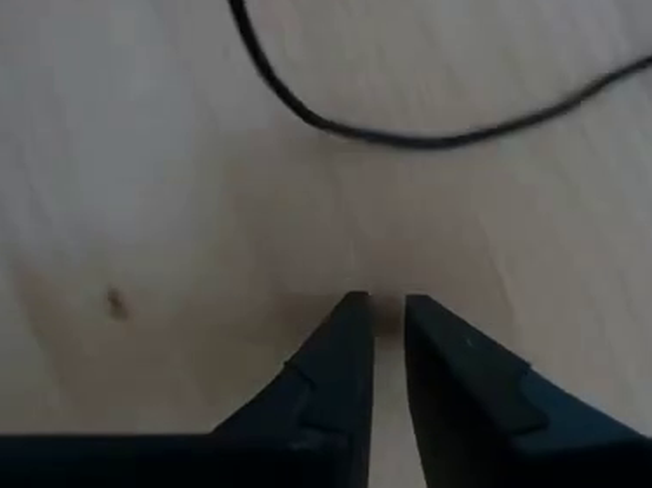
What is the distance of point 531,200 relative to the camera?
11.3 centimetres

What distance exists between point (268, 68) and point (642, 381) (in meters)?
0.101

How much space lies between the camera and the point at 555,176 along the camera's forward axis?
113 mm

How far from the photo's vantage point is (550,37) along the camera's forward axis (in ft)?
0.362

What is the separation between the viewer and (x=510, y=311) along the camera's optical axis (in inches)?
4.52

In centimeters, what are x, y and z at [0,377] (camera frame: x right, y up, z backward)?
(-6.0, -2.5, -10.6)

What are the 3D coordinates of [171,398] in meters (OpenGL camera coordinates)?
(-0.030, -0.030, -0.109)

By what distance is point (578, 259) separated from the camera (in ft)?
0.378

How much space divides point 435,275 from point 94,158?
0.225ft

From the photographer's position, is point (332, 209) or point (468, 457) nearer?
point (468, 457)

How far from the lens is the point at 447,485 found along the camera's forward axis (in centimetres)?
8.0

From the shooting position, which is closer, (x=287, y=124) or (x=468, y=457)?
(x=468, y=457)

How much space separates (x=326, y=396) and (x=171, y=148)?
6.0 centimetres

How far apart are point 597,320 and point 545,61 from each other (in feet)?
0.178

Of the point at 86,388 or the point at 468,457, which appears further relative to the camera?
the point at 86,388

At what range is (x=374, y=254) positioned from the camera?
11.1 cm

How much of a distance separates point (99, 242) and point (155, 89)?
0.099ft

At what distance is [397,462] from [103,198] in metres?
0.077

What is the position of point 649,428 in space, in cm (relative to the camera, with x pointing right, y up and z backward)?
(6.9, -3.9, -12.0)

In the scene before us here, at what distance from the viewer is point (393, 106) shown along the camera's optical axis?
0.108 meters

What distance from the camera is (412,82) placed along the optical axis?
10.8cm
